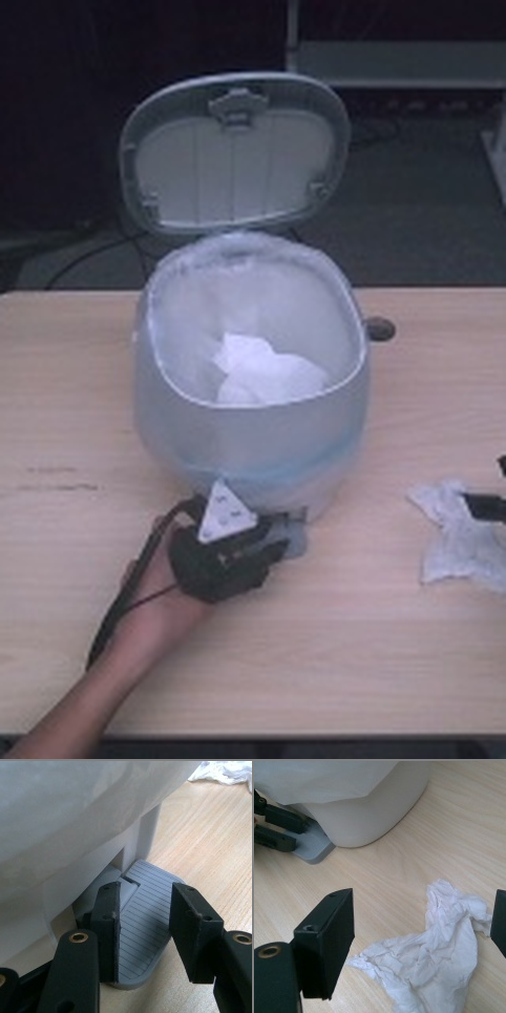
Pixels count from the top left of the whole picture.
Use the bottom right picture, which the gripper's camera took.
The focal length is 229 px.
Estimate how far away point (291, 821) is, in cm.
26.5
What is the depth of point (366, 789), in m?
0.188
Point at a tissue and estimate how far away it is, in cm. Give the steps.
Pixel: (436, 945)
Opposite edges: (390, 998), (487, 910)
Size in pixels = sqrt((487 - 390)^2 + (998 - 910)^2) = 131 px
True size ≈ 10.8 cm
Distance from the camera = focal length * true size / size in pixels = 229 * 10.8 / 131 = 18.9 cm
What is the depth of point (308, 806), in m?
0.210
